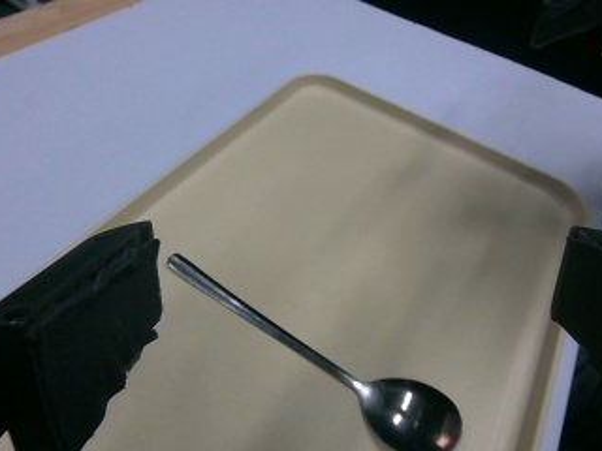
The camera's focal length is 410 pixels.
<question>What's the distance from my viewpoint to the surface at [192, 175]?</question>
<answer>29.7 cm.</answer>
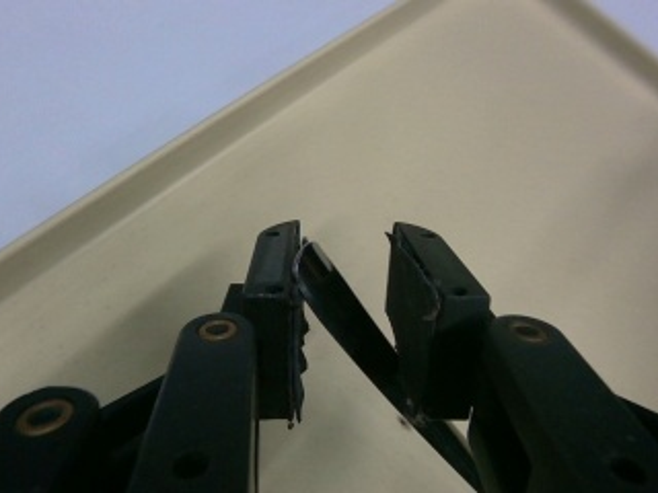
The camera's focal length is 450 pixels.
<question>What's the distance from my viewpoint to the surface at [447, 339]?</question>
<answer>7.8 cm.</answer>
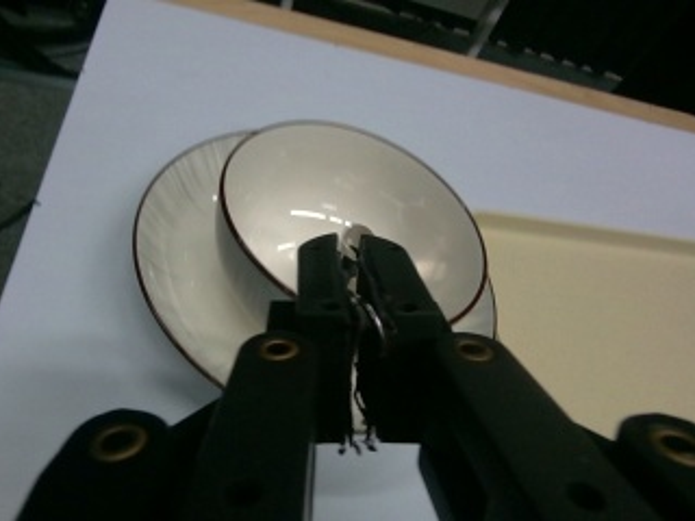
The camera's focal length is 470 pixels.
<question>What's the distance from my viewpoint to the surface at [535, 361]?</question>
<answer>27.5 cm.</answer>
